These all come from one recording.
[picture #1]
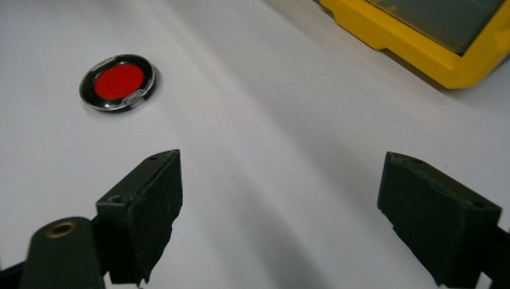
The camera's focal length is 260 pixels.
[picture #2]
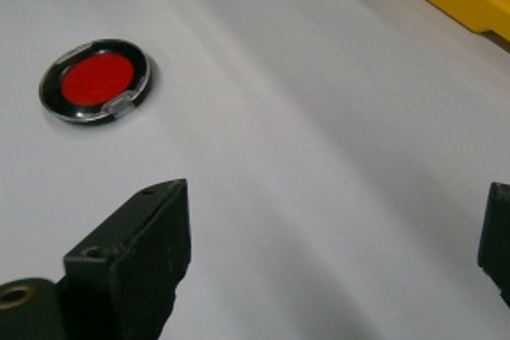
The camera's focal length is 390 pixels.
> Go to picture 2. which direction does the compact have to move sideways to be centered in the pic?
right
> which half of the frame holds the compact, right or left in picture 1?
left
